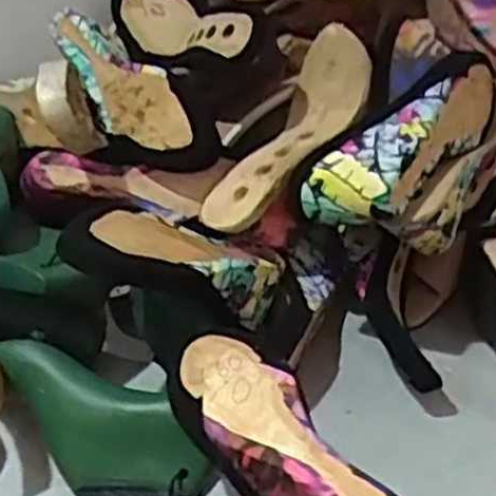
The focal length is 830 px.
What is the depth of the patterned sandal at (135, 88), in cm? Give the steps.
Edges: (53, 35), (220, 149)
Physical size ≈ 18.4 cm
Size in the image = √((220 - 53)² + (149 - 35)²) = 202 px
Depth = focal length · physical size / size in the image = 830 · 18.4 / 202 = 75.6 cm
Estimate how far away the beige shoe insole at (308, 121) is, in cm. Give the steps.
Edges: (358, 39), (226, 233)
Physical size ≈ 21.2 cm
Size in the image = √((358 - 226)² + (233 - 39)²) = 235 px
Depth = focal length · physical size / size in the image = 830 · 21.2 / 235 = 74.9 cm
